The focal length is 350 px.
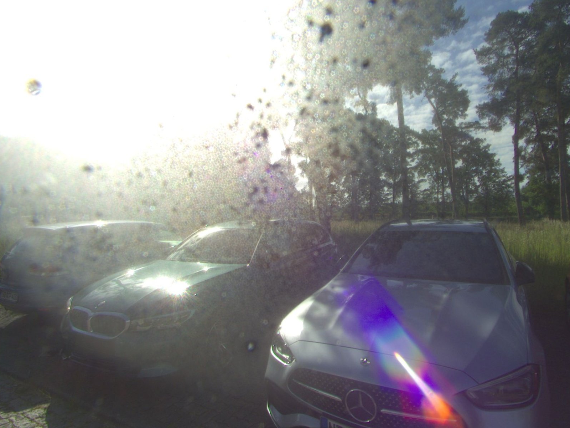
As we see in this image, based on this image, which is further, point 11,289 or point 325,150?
point 325,150

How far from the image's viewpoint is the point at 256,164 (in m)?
23.3

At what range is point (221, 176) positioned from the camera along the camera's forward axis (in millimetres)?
24463

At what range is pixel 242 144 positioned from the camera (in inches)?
359

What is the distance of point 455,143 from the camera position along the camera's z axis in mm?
50475

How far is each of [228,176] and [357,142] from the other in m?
15.6

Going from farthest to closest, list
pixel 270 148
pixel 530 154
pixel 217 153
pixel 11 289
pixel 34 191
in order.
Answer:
pixel 34 191, pixel 530 154, pixel 270 148, pixel 217 153, pixel 11 289

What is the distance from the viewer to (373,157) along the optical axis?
12.0m

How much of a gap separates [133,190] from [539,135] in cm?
4345

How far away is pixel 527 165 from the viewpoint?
147 ft

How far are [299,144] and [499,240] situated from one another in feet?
23.0

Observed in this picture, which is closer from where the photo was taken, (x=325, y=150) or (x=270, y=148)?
(x=325, y=150)

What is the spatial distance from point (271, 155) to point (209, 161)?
1316 centimetres

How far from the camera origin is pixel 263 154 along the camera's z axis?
23.7 meters

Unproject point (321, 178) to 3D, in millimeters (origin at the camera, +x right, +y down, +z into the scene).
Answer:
(1238, -1151, 11855)

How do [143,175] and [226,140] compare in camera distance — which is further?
[143,175]

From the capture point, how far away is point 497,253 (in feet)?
10.0

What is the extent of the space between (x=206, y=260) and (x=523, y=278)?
141 inches

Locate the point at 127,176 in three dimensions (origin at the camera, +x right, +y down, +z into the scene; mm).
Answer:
(-12676, -2887, 28986)

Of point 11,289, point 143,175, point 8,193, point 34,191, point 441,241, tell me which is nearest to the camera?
point 441,241

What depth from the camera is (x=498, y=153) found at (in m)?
45.7

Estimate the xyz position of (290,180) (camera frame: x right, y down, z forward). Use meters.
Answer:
(0.17, -0.89, 9.71)

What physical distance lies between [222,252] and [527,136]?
53035 mm
